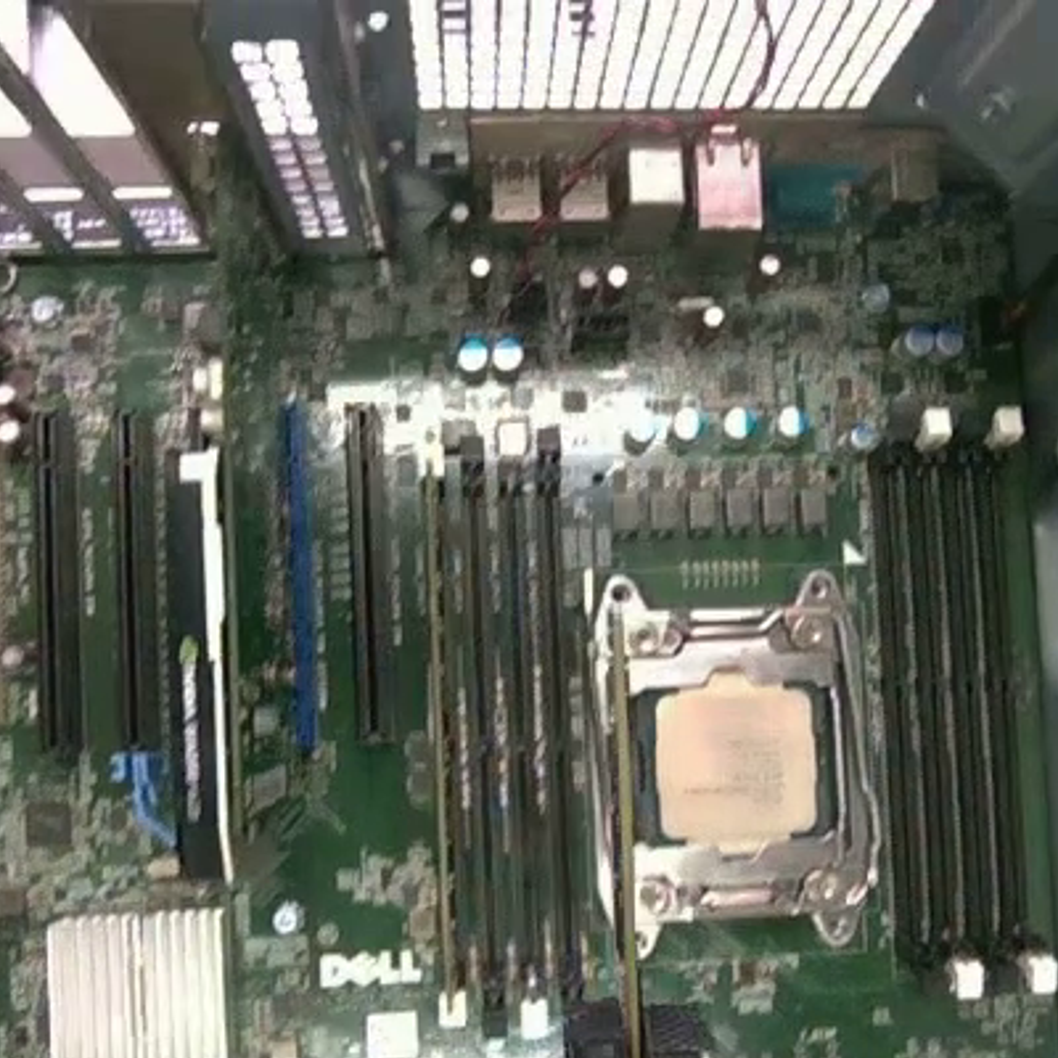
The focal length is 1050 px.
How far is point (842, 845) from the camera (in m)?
0.284
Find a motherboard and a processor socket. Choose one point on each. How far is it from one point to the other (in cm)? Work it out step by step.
Motherboard: at (363, 636), depth: about 27.9 cm
Processor socket: at (744, 768), depth: about 28.2 cm
Gap across the image: about 10.8 cm
Depth gap = 28.2 - 27.9 = 0.3 cm
Total distance = sqrt(gap across the image^2 + depth gap^2) = sqrt(10.8^2 + 0.3^2) = 10.8 cm
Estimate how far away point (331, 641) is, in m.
0.282
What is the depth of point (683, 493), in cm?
29.0
